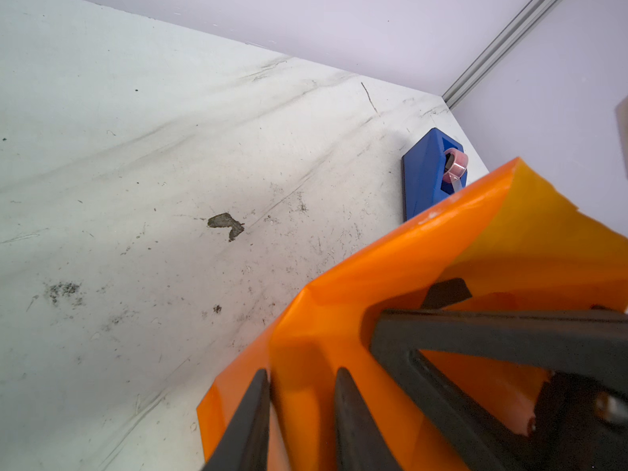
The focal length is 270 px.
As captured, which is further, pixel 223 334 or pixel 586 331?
pixel 223 334

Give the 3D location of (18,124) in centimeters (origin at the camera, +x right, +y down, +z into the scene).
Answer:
(-23.1, -8.1, 20.0)

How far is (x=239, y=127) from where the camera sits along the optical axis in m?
0.306

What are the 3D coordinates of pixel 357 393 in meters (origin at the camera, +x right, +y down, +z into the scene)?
(0.013, 0.044, 0.081)

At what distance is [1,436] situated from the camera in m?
0.135

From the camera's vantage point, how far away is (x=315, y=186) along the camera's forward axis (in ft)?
1.059

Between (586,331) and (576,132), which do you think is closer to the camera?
(586,331)

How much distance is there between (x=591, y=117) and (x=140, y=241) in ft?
2.395

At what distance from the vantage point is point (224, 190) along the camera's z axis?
0.854ft

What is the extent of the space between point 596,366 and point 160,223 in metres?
0.251

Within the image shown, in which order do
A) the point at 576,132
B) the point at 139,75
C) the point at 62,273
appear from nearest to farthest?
the point at 62,273 → the point at 139,75 → the point at 576,132

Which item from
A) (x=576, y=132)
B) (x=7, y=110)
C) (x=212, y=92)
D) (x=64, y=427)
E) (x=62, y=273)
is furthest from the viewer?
(x=576, y=132)

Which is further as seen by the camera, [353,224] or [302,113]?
[302,113]

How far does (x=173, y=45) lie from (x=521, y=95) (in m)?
0.665

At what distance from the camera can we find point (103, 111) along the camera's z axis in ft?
0.778

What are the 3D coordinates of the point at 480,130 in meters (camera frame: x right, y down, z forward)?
(0.389, -0.230, 0.643)

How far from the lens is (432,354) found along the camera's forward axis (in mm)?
109

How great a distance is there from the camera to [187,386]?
18.1 centimetres

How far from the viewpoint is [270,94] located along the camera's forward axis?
1.175 feet

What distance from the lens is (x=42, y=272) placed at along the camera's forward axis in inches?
6.69

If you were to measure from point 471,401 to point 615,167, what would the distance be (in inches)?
24.43

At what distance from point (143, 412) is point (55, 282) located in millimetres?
98

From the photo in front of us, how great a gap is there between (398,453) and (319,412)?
32 millimetres
